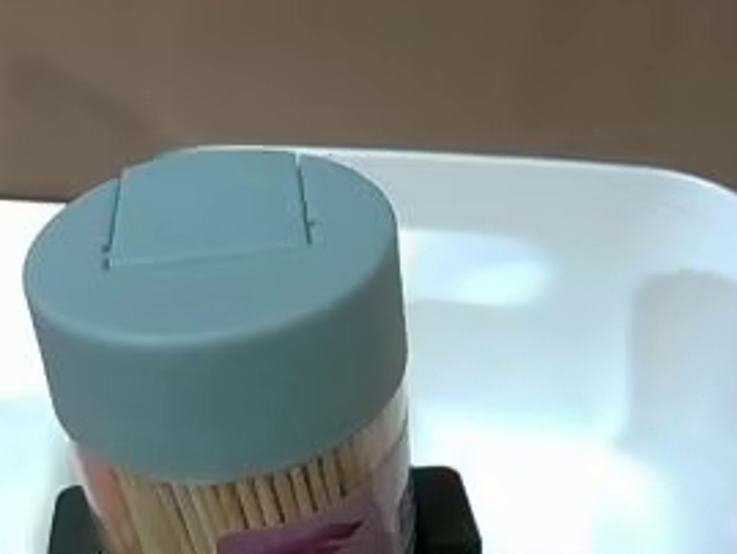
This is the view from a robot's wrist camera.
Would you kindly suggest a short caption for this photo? Lidded container of thin wooden sticks
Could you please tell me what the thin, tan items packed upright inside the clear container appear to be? Wooden toothpicks or similar sticks
Looking at this photo, would you say the spot at pixel (519, 305) is nearer to the camera than the spot at pixel (47, 163)? Yes.
Tell me the distance from the camera to the grey-blue lid at (212, 270). I need it in cm. Reply in plain English. Somewhere near 12.2cm.
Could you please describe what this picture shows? A clear cylindrical container of thin wooden sticks with a grey-blue flip-top lid stands between dark gripper tips, with a glossy white tray-like surface and a brown background behind it.
If I'm looking through this camera, how far away is the spot at pixel (108, 470) in cm? Reply in plain English. I'd estimate 12.8cm.
